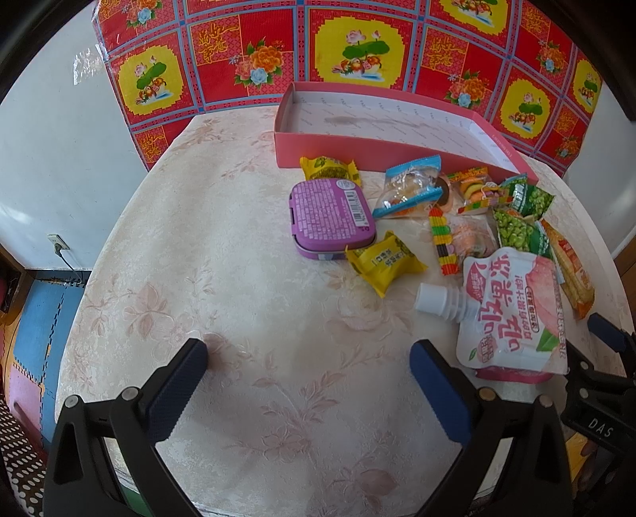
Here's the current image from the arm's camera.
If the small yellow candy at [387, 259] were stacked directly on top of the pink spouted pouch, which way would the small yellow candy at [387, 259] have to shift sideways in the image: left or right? Right
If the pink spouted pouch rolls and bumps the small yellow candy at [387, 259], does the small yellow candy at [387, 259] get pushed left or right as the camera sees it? Left
